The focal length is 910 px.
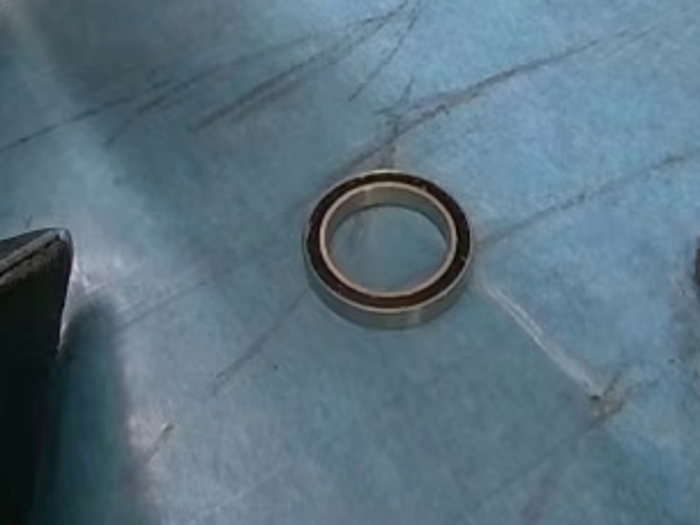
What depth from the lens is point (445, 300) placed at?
0.355 ft

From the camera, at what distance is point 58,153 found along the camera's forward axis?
123 mm

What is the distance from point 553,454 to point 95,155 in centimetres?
7.0

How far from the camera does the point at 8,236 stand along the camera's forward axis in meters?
0.116

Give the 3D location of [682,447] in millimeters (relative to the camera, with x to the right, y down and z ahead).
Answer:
(35, 20, 101)

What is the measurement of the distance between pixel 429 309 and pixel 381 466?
0.062ft

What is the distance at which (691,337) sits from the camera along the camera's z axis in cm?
10.8

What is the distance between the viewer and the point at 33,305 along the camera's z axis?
8.8 cm

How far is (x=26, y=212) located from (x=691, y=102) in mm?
92

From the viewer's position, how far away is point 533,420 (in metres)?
0.102

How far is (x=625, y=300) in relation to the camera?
110mm

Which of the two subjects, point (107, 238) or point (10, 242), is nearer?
point (10, 242)

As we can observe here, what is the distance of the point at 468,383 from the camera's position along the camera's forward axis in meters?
0.105

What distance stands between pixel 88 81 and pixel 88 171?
1.7cm

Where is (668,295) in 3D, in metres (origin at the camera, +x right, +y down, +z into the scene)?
(0.038, 0.004, 0.111)

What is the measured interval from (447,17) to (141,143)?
0.165 ft

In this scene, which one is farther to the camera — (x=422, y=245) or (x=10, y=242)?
(x=422, y=245)

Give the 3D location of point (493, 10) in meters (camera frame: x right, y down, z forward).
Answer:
(0.022, -0.038, 0.137)

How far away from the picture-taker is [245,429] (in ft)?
0.334

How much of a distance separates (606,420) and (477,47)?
0.191ft
